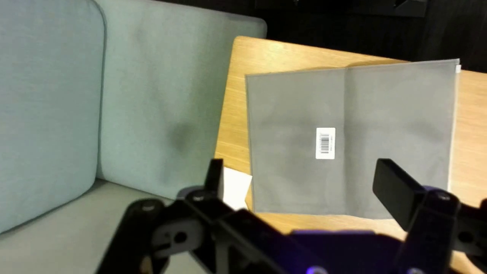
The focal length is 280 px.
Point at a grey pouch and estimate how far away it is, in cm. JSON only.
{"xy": [365, 125], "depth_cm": 48.0}
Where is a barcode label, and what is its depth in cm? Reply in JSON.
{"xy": [325, 143], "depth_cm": 49.7}
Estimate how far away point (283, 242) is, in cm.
8.2
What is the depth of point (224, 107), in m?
0.53
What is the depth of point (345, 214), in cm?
51.8
